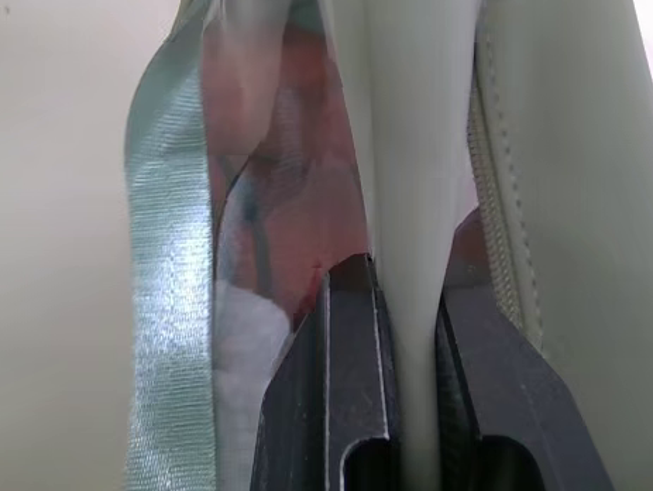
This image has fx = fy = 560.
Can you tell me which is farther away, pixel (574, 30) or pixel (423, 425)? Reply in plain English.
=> Of the two, pixel (574, 30) and pixel (423, 425), the farther is pixel (574, 30).
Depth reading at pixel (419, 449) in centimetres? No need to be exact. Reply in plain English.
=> The camera sees pixel (419, 449) at a depth of 7 centimeters.
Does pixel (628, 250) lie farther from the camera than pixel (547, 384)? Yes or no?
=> Yes
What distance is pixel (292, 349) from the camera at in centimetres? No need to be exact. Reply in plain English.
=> Pixel (292, 349) is at a depth of 7 centimeters.
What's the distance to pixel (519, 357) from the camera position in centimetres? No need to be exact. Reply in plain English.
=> The distance from the camera to pixel (519, 357) is 6 centimeters.
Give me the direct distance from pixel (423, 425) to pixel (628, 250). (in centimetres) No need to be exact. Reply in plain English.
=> Pixel (423, 425) and pixel (628, 250) sit about 4 centimeters from each other.
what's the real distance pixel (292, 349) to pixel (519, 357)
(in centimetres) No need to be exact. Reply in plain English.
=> The distance from pixel (292, 349) to pixel (519, 357) is 3 centimeters.
